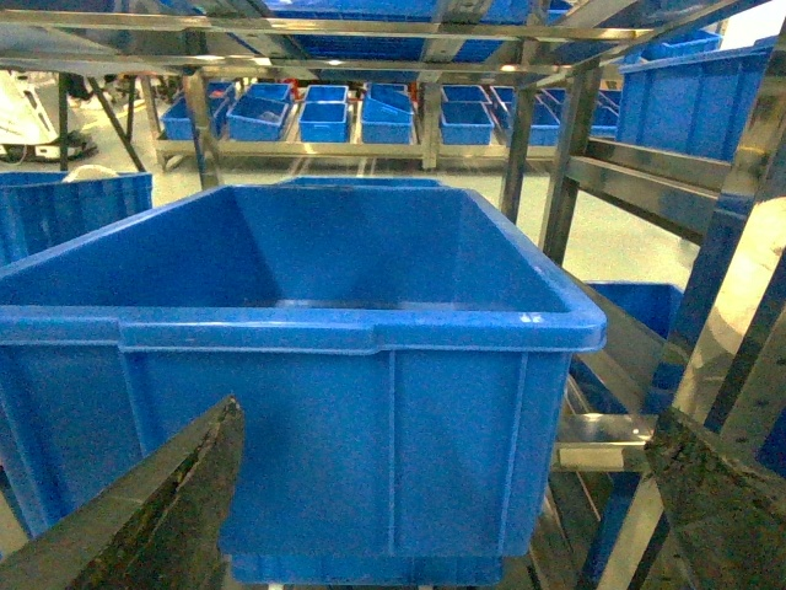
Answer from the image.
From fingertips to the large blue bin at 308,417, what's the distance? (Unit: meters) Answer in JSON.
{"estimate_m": 0.173}
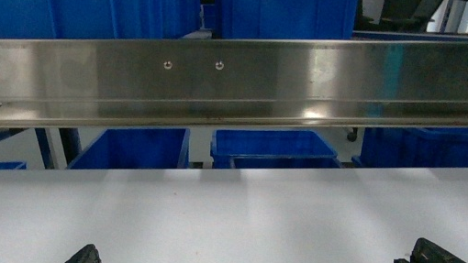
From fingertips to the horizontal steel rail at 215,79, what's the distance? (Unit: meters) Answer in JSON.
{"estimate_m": 0.346}
